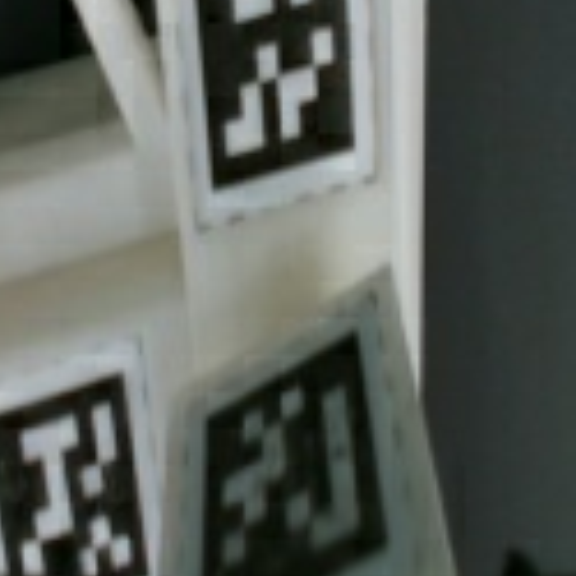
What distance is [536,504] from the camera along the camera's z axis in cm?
24.2

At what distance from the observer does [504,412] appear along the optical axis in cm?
23.2

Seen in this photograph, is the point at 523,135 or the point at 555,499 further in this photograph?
the point at 555,499

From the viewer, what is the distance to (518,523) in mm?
242

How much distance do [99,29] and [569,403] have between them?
181mm

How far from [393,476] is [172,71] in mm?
41

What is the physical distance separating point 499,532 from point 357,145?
0.163m

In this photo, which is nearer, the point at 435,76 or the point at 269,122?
the point at 269,122

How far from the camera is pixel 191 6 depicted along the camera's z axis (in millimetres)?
93

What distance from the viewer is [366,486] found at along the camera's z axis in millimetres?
78

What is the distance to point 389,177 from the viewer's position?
10.3 cm

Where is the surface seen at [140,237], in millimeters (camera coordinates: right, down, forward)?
(-22, -4, 109)

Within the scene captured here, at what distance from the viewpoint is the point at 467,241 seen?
21.7 centimetres

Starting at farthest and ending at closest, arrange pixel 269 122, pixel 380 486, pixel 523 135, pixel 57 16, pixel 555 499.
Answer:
1. pixel 555 499
2. pixel 523 135
3. pixel 57 16
4. pixel 269 122
5. pixel 380 486

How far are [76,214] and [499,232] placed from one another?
0.477 ft

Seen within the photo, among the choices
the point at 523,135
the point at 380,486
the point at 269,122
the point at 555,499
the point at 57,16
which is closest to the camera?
the point at 380,486

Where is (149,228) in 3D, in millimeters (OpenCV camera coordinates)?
(-21, -5, 109)

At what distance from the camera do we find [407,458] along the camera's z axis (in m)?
0.078

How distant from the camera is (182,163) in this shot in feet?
0.318

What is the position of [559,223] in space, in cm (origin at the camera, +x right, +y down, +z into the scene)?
(8.1, -1.1, 22.1)

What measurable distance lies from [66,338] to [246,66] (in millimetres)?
33

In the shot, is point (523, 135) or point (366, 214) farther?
point (523, 135)

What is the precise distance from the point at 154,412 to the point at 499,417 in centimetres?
15.3
